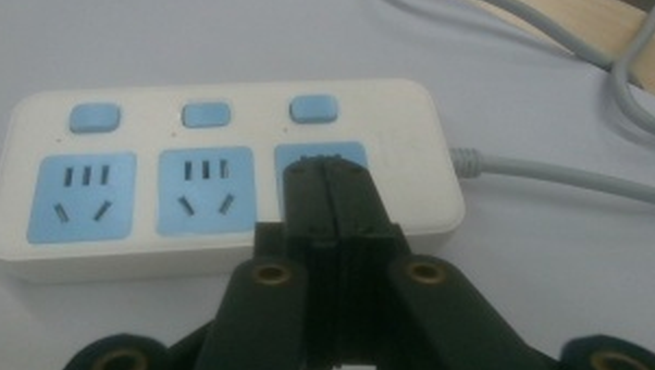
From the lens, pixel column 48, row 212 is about 153 mm away.
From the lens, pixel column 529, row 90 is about 252 mm away.
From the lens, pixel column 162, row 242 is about 154 mm away.
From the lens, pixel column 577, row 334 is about 192 mm away.
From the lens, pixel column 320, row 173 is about 113 mm away.
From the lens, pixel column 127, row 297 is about 172 mm away.
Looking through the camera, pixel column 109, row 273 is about 163 mm away.
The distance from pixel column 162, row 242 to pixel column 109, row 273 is 28 mm.
